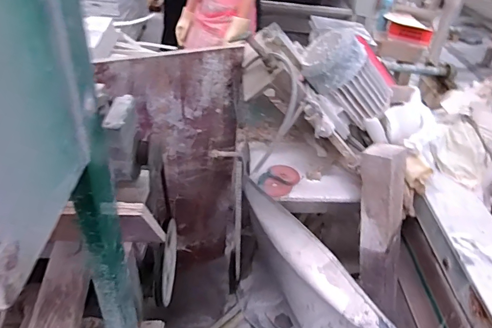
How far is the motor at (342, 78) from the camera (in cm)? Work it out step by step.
Edges: (316, 36), (380, 118)
Physical span ≈ 26.0 cm
Apparent span = √((380 - 316)² + (118 - 36)²) = 104 px
Focal length ≈ 390 px
Distance = focal length · physical span / apparent span = 390 · 26.0 / 104 = 97.5 cm
